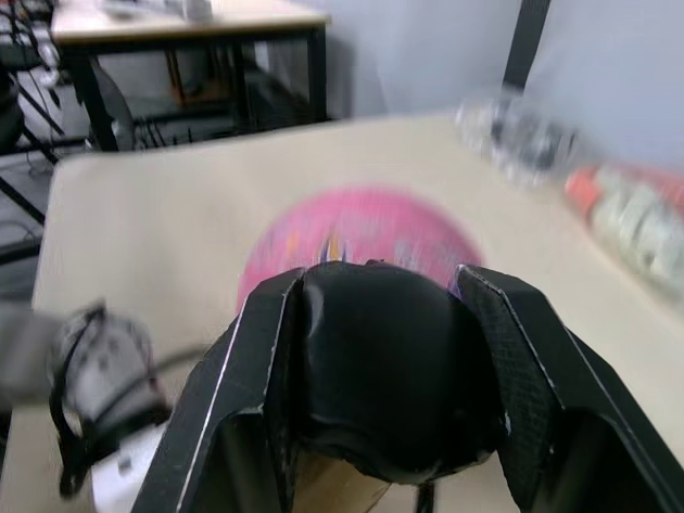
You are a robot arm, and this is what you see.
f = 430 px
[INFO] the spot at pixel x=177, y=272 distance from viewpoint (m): 0.47
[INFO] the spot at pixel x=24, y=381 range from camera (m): 0.26
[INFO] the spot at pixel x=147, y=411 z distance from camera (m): 0.24
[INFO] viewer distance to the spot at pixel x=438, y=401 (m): 0.07
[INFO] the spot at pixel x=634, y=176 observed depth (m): 0.54
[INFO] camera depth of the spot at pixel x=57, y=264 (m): 0.48
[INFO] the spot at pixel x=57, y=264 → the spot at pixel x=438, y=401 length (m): 0.53
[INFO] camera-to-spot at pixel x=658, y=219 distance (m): 0.47
